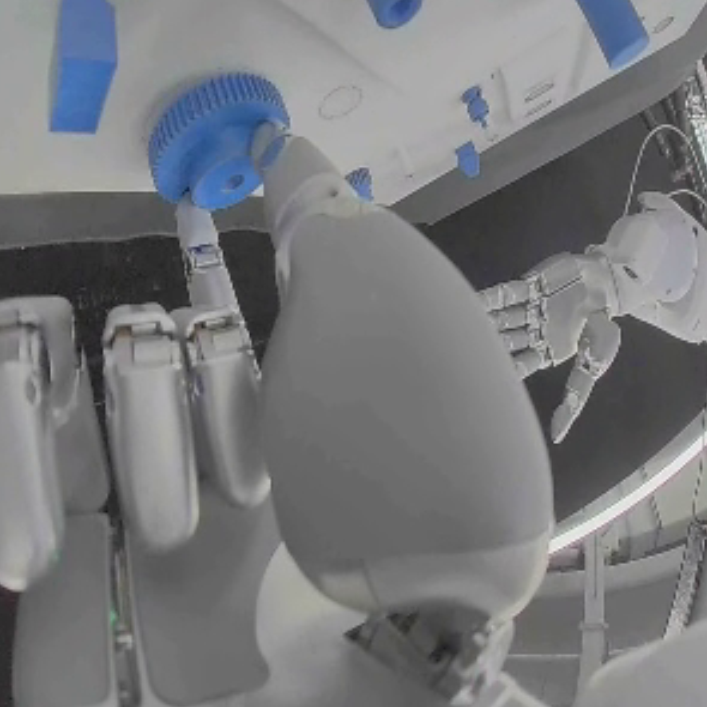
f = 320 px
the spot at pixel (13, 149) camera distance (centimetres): 6.2
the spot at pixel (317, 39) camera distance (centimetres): 8.9
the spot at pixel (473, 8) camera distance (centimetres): 8.8
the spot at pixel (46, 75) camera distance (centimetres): 4.9
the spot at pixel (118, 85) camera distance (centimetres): 6.8
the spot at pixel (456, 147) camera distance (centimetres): 26.8
